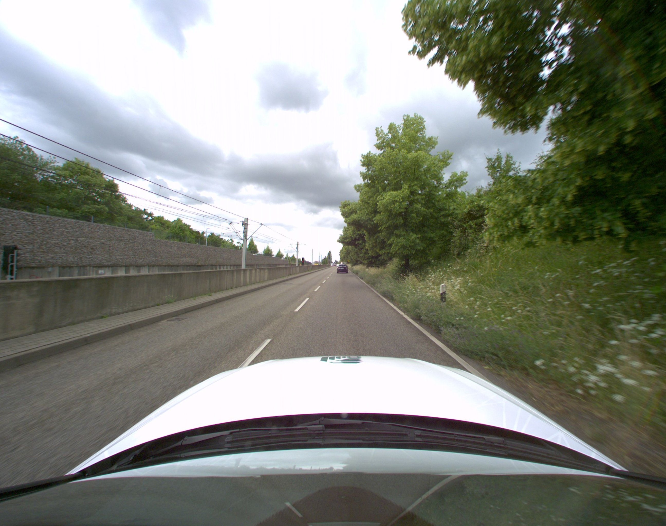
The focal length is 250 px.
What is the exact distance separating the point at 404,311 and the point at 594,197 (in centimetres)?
530

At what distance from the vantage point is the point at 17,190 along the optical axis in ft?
83.1

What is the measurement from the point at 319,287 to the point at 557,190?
13637 mm

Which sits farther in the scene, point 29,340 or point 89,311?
point 89,311

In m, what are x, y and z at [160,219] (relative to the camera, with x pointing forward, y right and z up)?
(65.05, -46.16, 10.82)

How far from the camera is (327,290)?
45.9 ft

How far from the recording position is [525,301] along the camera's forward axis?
5.52 m

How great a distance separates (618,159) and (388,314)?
5.58 m

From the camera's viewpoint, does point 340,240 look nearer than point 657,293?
No

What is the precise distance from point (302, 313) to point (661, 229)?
22.9ft

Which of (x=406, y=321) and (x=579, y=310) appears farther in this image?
(x=406, y=321)

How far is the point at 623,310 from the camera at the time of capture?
3.96 meters

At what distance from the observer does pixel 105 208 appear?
28017mm

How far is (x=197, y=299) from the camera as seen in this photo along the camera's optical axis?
31.6 ft

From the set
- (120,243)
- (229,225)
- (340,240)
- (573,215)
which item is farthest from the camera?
(340,240)

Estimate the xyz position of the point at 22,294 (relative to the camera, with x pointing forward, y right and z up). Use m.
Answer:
(4.62, -5.85, -0.61)

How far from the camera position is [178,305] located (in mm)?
8276

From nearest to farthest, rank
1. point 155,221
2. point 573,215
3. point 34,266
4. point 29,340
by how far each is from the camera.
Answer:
point 573,215 < point 29,340 < point 34,266 < point 155,221

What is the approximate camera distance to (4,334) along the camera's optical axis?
437cm

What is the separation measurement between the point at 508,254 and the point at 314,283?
43.1 feet

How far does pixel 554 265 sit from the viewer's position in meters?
6.85

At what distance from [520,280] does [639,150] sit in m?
4.44

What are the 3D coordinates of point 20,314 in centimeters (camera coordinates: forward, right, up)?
(458, -583, -96)
